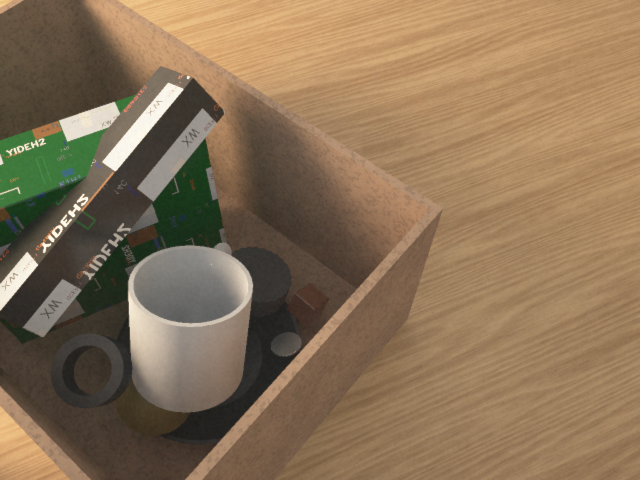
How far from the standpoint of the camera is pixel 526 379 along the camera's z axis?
52.5 centimetres

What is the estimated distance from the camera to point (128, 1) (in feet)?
2.528

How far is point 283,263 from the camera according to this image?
0.532m

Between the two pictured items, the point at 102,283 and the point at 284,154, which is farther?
the point at 102,283

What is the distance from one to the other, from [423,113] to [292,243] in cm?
21.7

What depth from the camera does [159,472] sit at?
47.8 cm

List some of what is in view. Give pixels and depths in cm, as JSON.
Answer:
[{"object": "mug", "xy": [189, 350], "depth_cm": 38.5}]

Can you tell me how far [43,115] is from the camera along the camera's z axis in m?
0.591

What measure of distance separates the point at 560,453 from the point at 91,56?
539 millimetres

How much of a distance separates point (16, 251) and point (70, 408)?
0.510 ft

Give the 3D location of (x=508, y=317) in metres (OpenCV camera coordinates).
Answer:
(0.166, 0.068, 0.555)

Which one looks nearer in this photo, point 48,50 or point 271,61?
point 48,50

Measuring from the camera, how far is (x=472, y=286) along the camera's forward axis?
570mm

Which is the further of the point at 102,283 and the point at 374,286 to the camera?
the point at 102,283

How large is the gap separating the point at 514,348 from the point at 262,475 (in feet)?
0.793

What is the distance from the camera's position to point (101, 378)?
20.31 inches

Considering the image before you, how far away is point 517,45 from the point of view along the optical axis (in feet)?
2.431

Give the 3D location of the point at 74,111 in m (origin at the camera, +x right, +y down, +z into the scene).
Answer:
(-0.241, -0.126, 0.619)
